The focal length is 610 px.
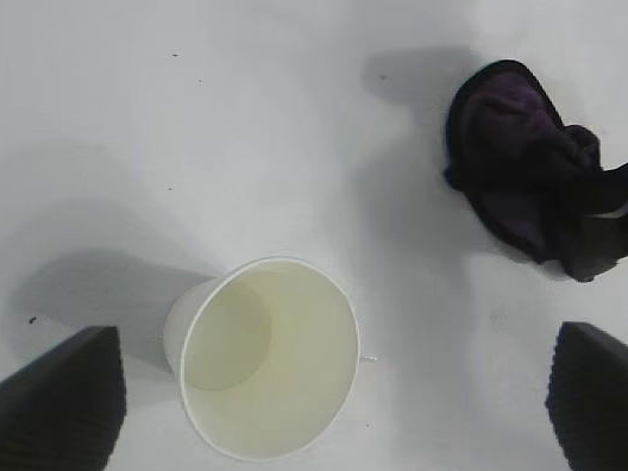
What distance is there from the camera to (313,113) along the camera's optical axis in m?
0.326

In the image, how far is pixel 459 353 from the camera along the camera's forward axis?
1.180 ft

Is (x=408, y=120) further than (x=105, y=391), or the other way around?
(x=408, y=120)

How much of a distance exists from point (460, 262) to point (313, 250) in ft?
0.318

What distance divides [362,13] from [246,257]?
5.97 inches

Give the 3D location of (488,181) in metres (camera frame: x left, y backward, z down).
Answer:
(-0.103, -0.358, -0.032)

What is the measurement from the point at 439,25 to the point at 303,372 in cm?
22.0

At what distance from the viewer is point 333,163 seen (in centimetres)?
33.0

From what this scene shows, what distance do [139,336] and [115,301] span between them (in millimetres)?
19

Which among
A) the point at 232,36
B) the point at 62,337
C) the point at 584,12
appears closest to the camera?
the point at 62,337

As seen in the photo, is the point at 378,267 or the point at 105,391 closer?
the point at 105,391

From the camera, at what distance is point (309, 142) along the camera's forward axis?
0.324 metres

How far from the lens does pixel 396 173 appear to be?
1.138 feet

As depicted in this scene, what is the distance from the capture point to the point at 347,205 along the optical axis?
1.091 feet

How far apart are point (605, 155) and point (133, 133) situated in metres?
0.312

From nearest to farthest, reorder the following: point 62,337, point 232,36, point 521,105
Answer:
1. point 62,337
2. point 232,36
3. point 521,105

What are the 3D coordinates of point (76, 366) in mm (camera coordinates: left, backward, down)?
(39, -105, 22)

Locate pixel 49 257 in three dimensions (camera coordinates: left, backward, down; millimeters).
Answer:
(113, -270, 9)

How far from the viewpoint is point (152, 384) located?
0.285m

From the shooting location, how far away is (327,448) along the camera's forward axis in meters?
0.321

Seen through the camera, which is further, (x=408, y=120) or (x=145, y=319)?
(x=408, y=120)

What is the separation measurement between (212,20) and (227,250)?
0.373 feet

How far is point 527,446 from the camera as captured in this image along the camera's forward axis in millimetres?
378
